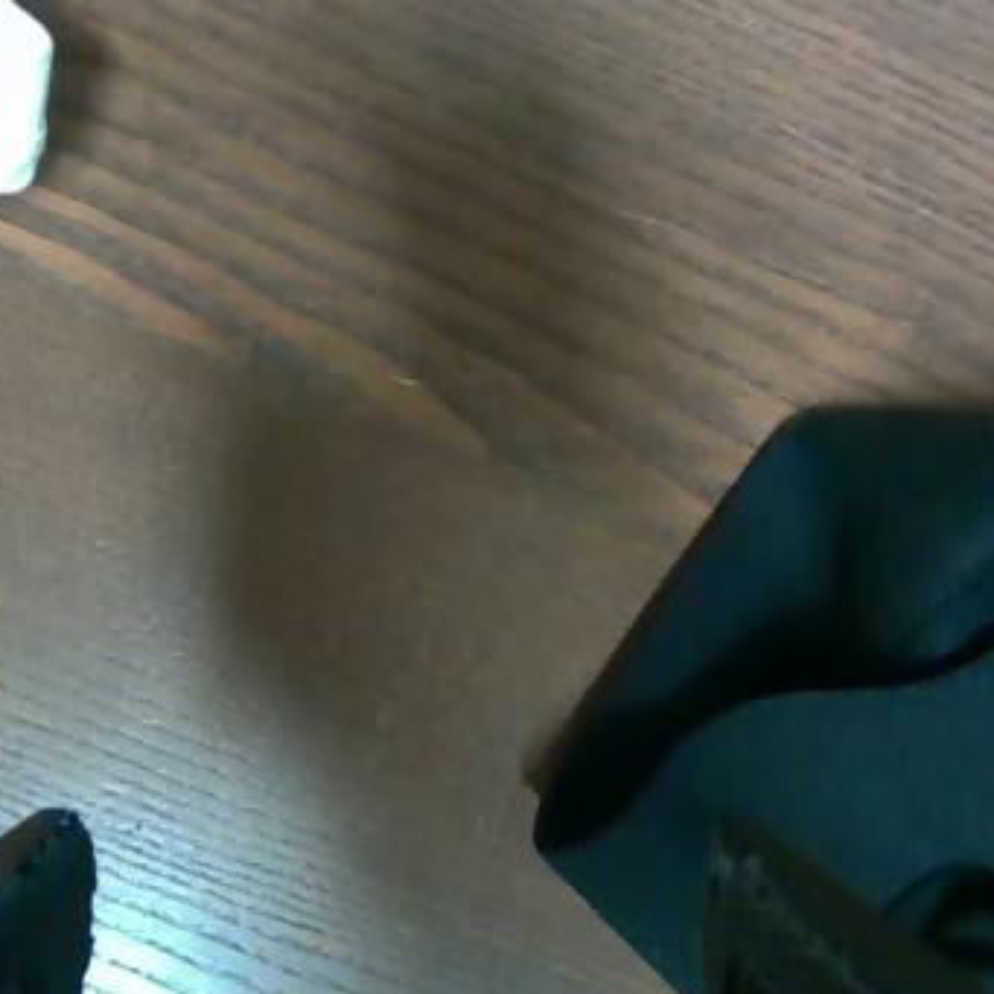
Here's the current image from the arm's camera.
The remaining forward travel before the fingers are even with the cloth seen at (954, 674) is 0.11 m.
